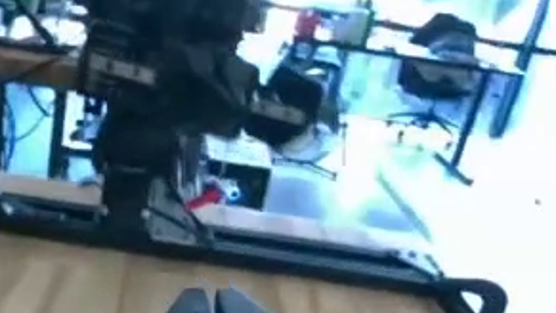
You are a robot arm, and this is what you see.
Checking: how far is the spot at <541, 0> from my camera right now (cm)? Its depth is about 464.8 centimeters.
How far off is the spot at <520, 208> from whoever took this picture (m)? I'd estimate 4.133 meters.
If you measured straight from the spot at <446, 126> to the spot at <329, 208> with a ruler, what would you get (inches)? Straight line: 66.4 inches.
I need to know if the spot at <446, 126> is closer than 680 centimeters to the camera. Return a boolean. true
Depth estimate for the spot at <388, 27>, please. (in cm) 463.7 centimeters from the camera.
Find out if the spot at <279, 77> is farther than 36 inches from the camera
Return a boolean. false
